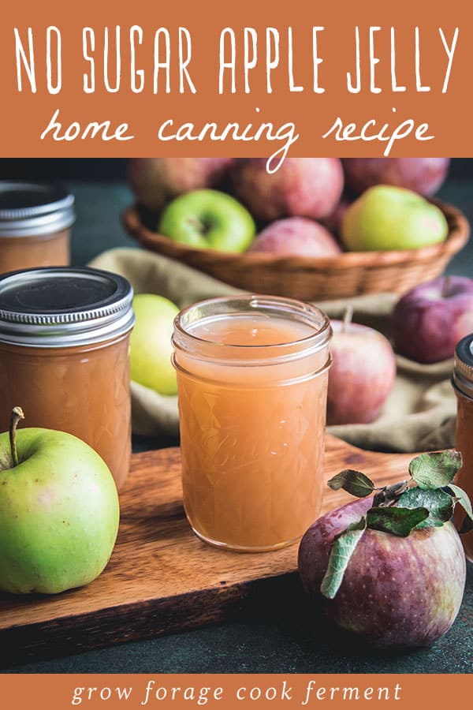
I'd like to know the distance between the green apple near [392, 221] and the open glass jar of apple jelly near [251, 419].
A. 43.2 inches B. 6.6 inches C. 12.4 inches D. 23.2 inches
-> C
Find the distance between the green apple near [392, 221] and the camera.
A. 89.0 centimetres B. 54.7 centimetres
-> A
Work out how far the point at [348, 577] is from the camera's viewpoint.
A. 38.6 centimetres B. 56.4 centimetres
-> B
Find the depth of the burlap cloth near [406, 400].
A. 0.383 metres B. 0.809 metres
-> B
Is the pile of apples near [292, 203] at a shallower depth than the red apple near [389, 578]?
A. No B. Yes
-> A
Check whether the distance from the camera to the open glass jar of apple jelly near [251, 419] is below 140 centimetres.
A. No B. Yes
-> B
